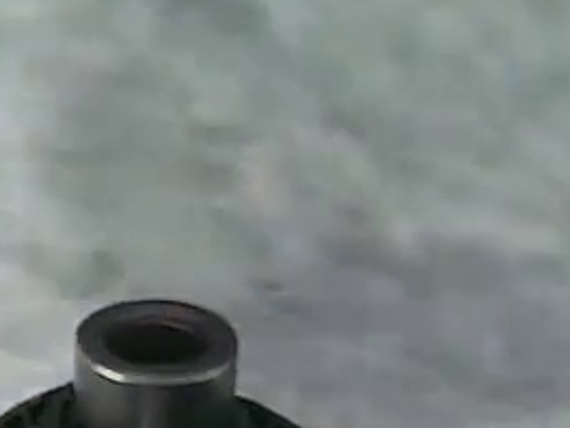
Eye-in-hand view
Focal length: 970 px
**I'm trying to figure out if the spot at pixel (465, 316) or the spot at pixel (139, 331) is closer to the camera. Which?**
spot at pixel (139, 331)

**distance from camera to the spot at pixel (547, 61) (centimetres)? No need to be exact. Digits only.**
12

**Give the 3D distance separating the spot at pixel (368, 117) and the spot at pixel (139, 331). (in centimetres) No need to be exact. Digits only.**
4

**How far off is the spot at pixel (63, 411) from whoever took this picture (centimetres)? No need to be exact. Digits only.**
11

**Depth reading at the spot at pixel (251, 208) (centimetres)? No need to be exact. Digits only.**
13

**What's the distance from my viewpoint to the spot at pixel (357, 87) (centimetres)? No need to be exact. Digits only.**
12

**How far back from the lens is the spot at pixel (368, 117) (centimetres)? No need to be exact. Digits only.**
12

